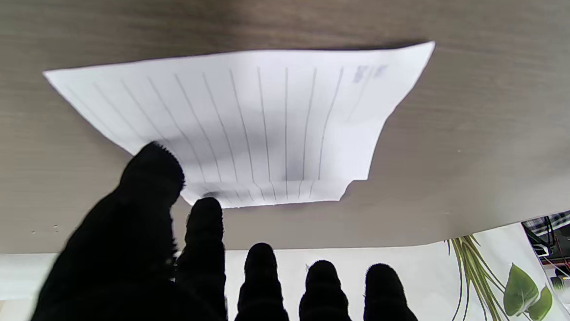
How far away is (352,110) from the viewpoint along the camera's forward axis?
0.098 m

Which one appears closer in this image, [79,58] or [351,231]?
[79,58]

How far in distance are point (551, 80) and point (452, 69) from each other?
0.039m

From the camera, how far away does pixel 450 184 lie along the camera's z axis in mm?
183

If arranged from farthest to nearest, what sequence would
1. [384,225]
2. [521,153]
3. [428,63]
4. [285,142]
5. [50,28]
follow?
[384,225]
[521,153]
[285,142]
[428,63]
[50,28]

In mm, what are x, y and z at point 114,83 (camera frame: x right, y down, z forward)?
(-50, -23, 76)

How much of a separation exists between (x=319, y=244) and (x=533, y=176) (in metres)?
0.268

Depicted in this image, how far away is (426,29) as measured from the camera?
0.227ft

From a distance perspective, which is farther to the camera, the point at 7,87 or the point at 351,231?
the point at 351,231

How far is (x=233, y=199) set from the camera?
0.587 ft

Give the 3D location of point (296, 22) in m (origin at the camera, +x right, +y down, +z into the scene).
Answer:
(0.003, -0.032, 0.064)

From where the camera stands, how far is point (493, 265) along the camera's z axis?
47.8cm

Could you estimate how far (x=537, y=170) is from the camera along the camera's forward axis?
0.171 metres

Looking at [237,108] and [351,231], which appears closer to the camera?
[237,108]

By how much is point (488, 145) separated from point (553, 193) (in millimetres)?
150

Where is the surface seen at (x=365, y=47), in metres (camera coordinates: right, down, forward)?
(0.021, -0.030, 0.072)

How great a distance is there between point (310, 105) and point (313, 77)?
14 mm

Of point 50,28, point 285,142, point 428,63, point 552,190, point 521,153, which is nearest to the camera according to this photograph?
point 50,28

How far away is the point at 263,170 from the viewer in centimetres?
13.9

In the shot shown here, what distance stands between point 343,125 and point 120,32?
0.253 feet

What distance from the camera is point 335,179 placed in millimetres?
159

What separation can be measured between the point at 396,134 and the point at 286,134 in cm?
4.7

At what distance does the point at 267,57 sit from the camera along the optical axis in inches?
2.85
